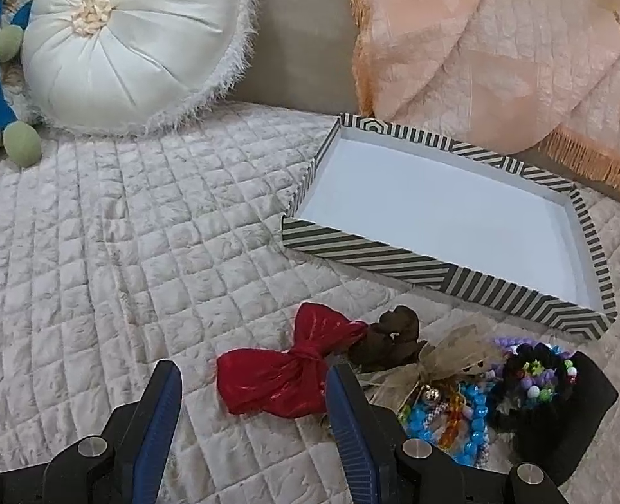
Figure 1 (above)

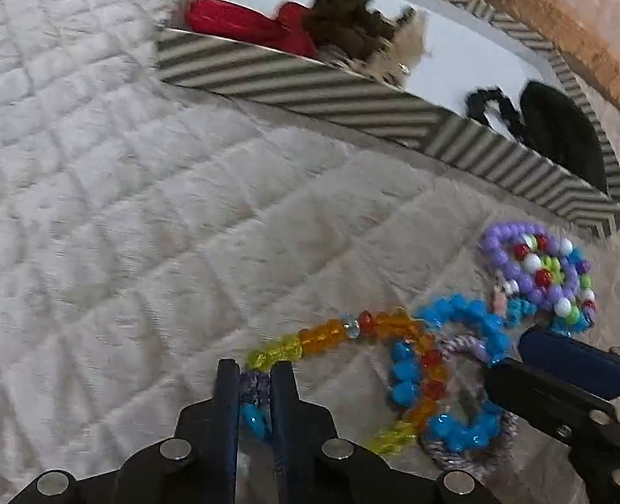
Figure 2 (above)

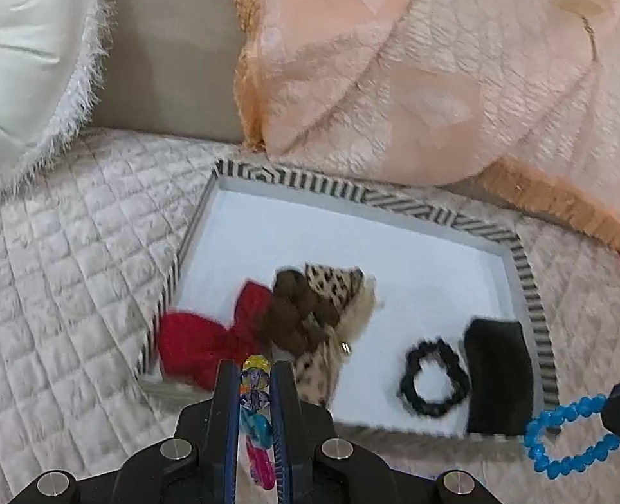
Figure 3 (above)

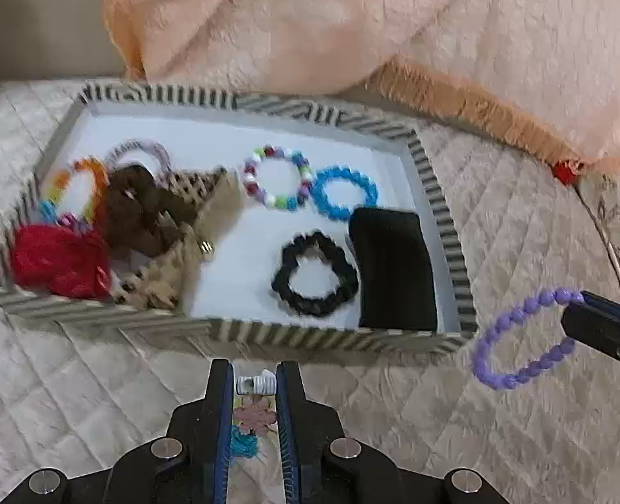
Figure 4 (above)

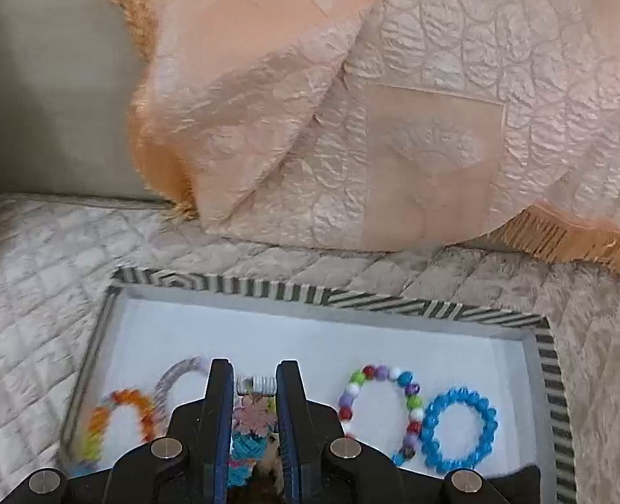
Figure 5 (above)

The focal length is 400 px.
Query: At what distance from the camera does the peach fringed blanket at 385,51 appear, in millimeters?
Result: 244
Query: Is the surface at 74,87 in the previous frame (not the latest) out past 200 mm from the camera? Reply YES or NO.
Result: YES
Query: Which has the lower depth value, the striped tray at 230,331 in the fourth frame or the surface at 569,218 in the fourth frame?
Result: striped tray at 230,331 in the fourth frame
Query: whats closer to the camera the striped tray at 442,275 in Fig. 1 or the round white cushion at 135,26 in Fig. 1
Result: striped tray
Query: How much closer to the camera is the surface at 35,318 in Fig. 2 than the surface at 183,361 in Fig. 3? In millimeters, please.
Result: 122
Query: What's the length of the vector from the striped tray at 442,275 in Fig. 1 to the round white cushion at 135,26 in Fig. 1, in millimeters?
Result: 475
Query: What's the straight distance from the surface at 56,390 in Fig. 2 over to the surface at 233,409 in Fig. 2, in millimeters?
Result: 70
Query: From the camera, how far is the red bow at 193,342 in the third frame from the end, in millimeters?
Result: 253
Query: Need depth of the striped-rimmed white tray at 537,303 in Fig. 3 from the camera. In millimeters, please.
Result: 341
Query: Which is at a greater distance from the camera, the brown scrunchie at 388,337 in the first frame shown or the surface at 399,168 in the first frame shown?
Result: surface at 399,168 in the first frame shown
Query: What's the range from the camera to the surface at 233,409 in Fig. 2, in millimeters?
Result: 92
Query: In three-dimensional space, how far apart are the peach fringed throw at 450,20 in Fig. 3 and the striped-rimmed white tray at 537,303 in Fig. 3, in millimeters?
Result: 300
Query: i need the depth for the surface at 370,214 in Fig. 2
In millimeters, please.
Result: 184
